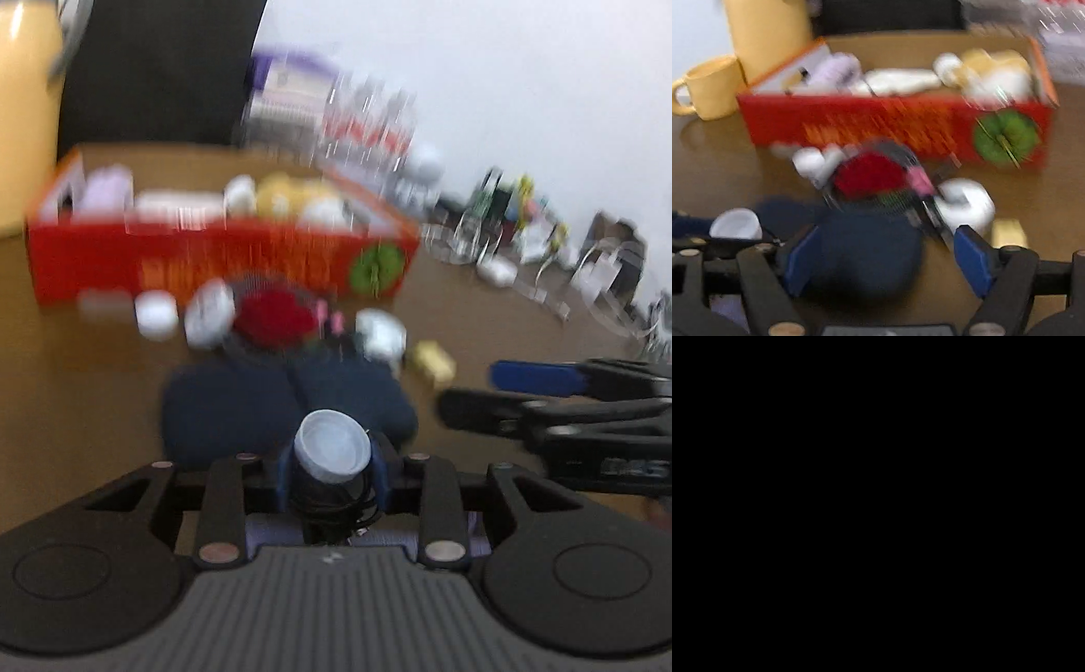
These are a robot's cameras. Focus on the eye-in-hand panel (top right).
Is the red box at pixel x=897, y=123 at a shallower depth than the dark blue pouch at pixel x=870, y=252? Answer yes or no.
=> no
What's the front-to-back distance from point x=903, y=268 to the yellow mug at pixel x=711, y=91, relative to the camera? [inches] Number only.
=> 10.7
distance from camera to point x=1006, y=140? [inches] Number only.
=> 10.9
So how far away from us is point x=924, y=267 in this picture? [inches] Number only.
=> 8.8
